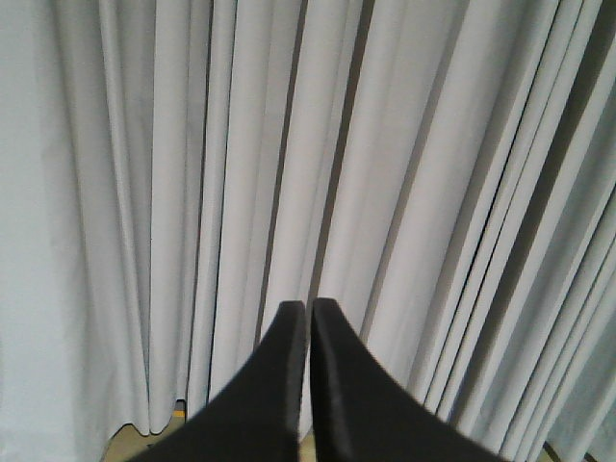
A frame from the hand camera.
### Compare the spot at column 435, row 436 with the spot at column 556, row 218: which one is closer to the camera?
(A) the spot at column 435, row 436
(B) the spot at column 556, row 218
A

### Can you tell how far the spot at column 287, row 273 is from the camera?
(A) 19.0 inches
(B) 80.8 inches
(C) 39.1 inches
C

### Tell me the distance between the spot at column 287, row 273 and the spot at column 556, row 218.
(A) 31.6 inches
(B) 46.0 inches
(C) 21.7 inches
C

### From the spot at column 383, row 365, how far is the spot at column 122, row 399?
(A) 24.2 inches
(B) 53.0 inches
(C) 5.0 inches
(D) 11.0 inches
A

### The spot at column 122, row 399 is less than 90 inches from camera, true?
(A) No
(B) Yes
B

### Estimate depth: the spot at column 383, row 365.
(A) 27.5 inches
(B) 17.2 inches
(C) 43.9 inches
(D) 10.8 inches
C

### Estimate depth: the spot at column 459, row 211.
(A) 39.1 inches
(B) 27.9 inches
A

